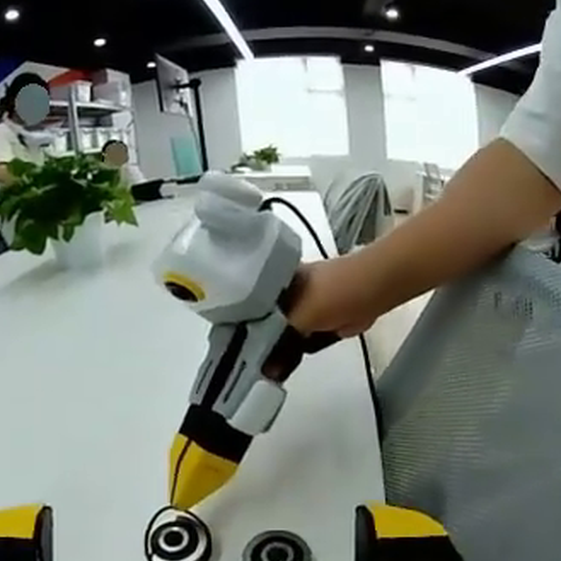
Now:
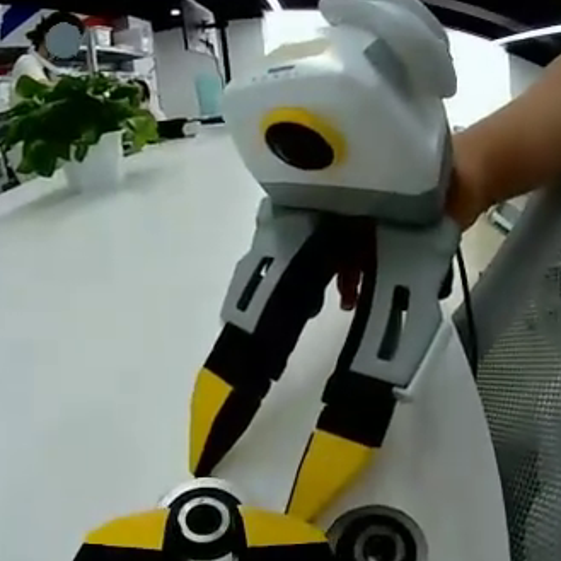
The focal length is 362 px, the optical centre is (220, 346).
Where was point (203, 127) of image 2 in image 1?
[179, 187]
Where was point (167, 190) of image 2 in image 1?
[146, 269]
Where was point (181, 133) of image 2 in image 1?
[159, 195]
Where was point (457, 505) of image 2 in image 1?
[347, 531]
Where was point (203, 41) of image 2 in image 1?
[178, 101]
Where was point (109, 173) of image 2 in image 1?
[94, 250]
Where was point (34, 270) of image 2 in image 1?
[38, 353]
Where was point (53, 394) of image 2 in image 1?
[69, 462]
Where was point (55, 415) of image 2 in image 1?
[72, 477]
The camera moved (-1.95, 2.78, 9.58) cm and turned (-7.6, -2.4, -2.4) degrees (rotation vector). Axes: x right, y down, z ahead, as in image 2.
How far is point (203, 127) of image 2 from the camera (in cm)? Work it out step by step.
In image 1: (179, 187)
Lens distortion: too large to triangulate
Depth by eye ~ 181.7 cm
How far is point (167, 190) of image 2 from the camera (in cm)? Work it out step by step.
In image 1: (146, 269)
Lens distortion: too large to triangulate
Depth by eye ~ 63.3 cm
